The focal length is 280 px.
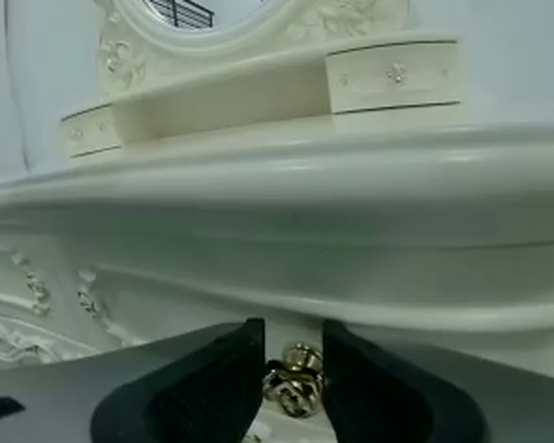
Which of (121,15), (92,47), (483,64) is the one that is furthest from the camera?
(92,47)

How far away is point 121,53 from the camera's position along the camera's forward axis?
0.47 meters

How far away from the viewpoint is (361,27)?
349 millimetres

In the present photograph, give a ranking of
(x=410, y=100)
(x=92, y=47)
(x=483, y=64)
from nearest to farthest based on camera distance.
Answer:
(x=410, y=100) → (x=483, y=64) → (x=92, y=47)

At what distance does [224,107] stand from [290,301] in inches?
15.43

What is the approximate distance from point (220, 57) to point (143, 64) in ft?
0.58

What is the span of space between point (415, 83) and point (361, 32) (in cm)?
15.5

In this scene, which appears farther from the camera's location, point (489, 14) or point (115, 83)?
point (115, 83)

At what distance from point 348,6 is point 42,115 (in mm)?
852

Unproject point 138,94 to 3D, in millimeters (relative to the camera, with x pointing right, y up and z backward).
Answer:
(-222, 195, -393)

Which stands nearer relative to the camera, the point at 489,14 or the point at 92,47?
the point at 489,14

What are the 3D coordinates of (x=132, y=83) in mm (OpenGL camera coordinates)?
(-298, 273, -497)

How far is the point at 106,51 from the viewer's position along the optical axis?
47.8 centimetres

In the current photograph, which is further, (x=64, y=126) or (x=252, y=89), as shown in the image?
(x=64, y=126)

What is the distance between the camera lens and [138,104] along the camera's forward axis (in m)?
0.44

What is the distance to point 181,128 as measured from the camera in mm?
476

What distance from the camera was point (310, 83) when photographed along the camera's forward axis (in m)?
0.34

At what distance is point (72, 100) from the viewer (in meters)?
0.59

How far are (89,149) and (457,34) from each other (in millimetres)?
598

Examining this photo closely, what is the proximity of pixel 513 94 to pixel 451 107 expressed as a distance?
0.20 meters

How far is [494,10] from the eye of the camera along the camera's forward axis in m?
0.29

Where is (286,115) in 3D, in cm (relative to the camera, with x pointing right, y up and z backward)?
(1.3, 15.7, -39.7)

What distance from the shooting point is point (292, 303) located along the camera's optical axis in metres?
0.10
